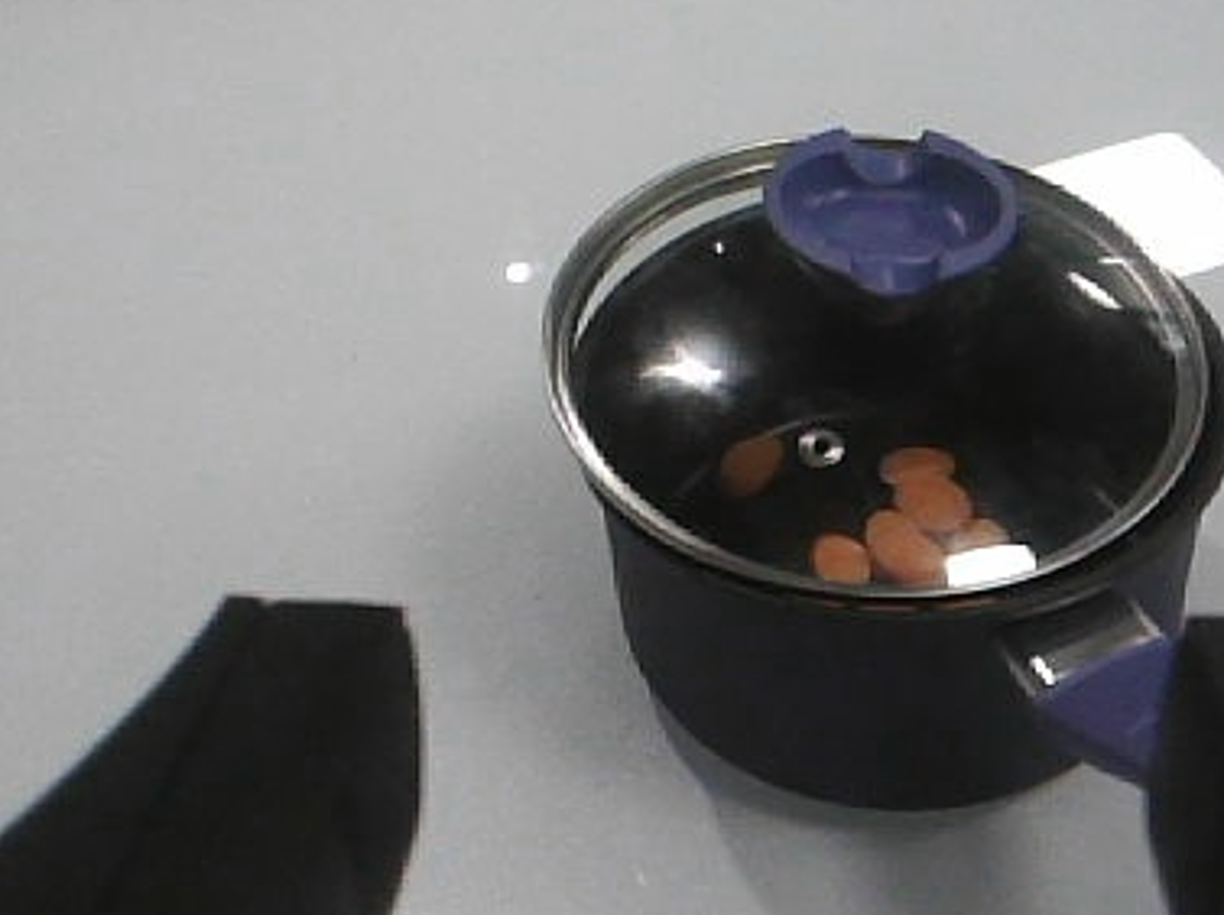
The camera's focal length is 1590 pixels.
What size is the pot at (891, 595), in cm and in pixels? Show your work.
True span: about 16.8 cm
Edge pixels: (891, 141), (891, 806)
Apparent span = 806 - 141 = 665 px
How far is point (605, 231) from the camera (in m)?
0.437
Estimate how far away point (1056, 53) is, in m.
0.700
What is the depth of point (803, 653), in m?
0.366
